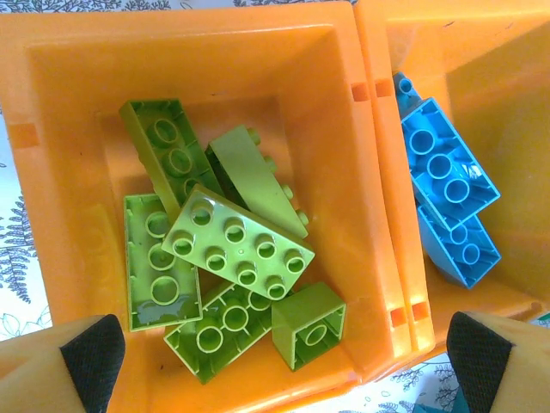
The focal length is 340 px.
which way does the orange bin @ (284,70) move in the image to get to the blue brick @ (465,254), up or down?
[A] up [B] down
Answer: B
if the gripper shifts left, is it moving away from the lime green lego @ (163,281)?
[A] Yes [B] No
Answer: B
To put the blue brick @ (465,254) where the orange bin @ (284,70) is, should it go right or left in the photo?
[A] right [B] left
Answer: B
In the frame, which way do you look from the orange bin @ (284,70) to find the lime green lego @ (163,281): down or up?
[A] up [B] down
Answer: B
